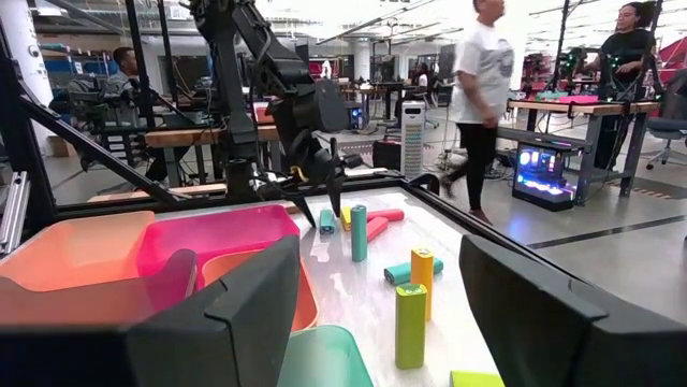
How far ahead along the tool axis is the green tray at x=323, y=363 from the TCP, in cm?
10.1
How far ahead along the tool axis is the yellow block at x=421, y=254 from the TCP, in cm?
21.7
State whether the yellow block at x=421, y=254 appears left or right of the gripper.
right
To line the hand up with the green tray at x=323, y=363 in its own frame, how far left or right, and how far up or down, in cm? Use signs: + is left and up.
[+2.6, -15.3]
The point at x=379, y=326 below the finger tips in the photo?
yes
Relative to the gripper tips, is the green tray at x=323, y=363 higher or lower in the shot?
lower
